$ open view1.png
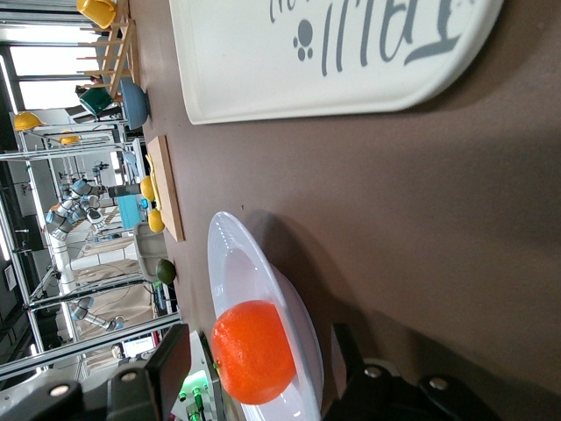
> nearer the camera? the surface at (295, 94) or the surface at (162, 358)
surface at (162, 358)
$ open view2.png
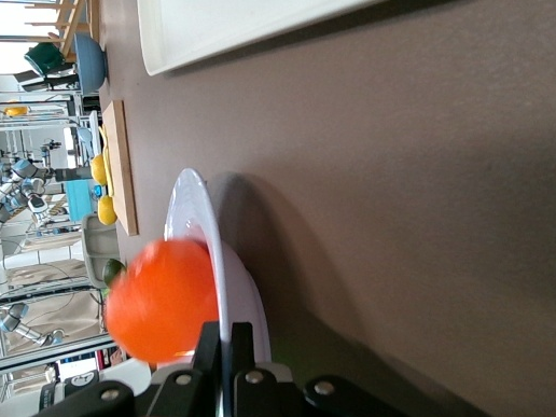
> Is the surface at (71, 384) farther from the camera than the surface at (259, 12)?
Yes.
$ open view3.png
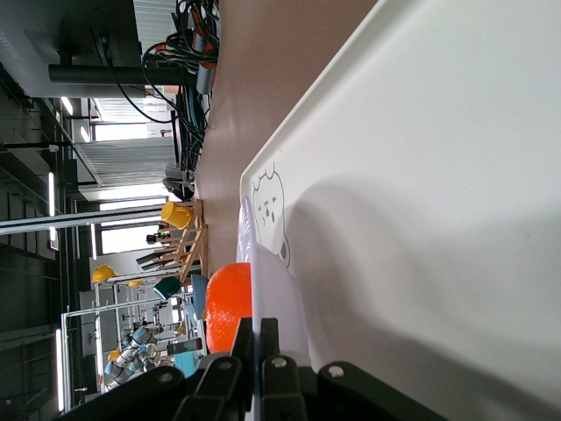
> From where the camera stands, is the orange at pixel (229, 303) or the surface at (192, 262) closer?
orange at pixel (229, 303)
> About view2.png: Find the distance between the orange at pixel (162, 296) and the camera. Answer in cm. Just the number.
20.0
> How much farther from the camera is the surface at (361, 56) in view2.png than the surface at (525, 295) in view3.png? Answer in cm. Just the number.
2.5
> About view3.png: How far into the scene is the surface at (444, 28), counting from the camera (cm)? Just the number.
11.7
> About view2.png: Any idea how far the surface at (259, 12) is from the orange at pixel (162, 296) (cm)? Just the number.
13.8
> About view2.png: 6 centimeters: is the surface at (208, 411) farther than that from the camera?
Yes.
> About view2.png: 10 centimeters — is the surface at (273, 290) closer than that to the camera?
No.
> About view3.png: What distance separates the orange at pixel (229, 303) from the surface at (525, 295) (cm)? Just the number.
14.8
